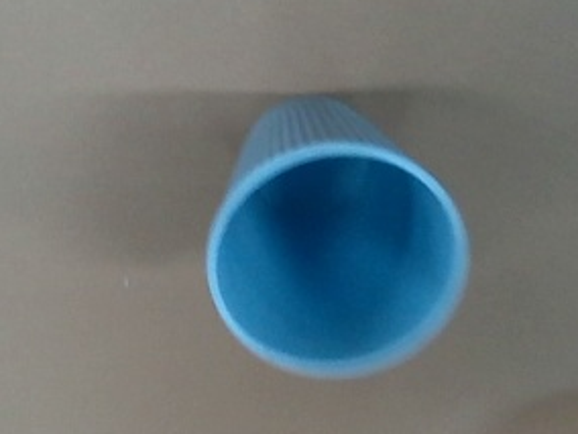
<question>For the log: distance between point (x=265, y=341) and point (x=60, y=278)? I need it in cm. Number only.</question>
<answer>14.1</answer>
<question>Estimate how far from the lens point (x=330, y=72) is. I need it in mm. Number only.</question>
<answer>338</answer>
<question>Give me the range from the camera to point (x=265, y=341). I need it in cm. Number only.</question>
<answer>26.8</answer>
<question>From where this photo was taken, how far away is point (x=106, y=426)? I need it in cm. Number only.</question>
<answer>40.3</answer>
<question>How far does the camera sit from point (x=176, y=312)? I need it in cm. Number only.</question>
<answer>37.9</answer>
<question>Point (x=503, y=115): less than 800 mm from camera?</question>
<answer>Yes.</answer>
